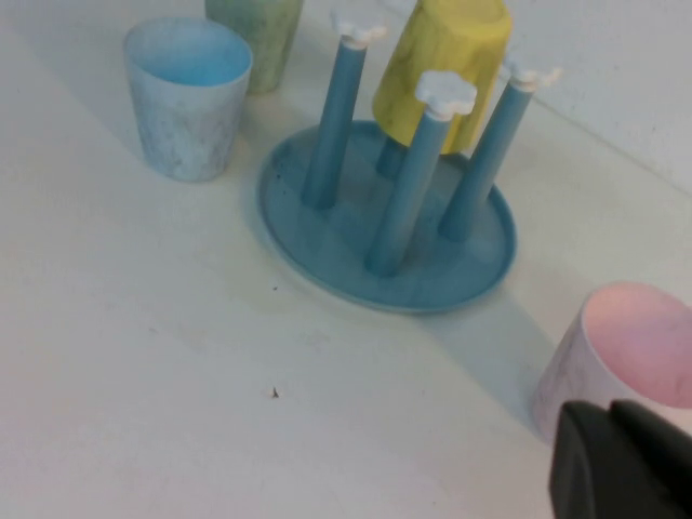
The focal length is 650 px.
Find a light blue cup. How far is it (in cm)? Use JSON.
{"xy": [188, 64], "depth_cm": 44.4}
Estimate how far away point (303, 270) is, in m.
0.41
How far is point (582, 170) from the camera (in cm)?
56.6
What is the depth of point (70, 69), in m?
0.50
